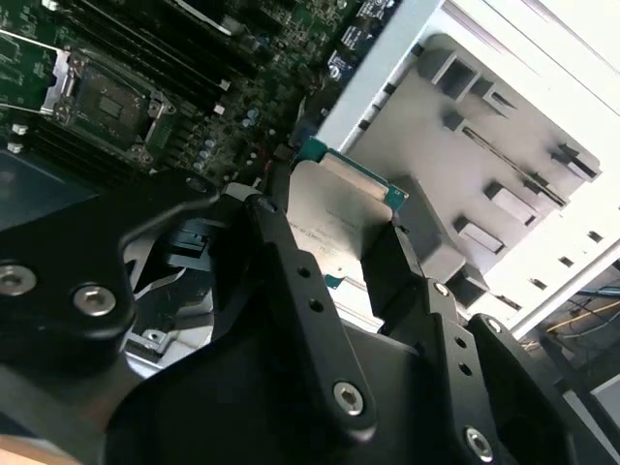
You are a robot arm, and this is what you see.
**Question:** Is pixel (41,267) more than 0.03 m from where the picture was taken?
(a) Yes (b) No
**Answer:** (a) Yes

